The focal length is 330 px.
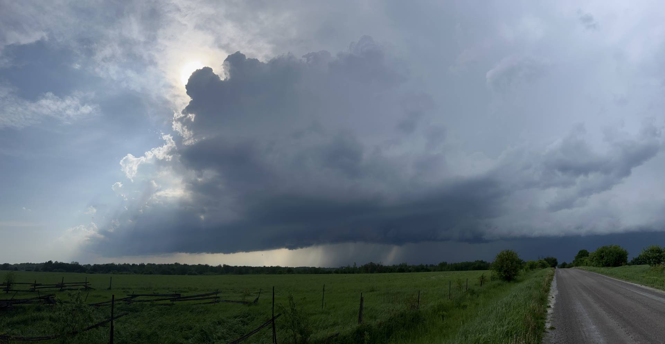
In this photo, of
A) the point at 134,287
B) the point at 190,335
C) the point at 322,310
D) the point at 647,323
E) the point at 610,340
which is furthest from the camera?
the point at 134,287

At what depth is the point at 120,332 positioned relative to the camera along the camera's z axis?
2114cm

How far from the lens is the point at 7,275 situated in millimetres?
45938

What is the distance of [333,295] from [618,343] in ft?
111

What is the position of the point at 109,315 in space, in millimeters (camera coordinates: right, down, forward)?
(-19089, 12247, 28312)

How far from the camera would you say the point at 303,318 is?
591 inches

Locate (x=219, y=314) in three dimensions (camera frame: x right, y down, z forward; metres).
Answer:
(-9.94, 12.54, 29.20)

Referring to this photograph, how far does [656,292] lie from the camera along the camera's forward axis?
27859mm

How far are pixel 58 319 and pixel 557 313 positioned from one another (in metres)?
25.2

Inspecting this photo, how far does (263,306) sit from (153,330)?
37.8ft

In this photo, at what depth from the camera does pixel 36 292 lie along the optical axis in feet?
150

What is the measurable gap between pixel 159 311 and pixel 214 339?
49.0 feet

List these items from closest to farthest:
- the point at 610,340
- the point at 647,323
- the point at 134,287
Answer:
1. the point at 610,340
2. the point at 647,323
3. the point at 134,287

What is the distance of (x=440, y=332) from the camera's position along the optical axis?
1873cm

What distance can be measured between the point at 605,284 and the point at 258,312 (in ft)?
134

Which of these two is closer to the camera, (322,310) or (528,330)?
(528,330)

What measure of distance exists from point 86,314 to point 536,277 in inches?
2528

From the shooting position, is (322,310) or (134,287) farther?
(134,287)

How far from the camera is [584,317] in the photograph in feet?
58.9

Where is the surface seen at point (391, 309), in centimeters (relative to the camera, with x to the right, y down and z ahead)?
(434, 1021, 2450)

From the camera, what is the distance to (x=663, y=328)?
14633 mm

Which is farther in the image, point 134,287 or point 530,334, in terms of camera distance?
point 134,287

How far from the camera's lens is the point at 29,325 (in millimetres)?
25797
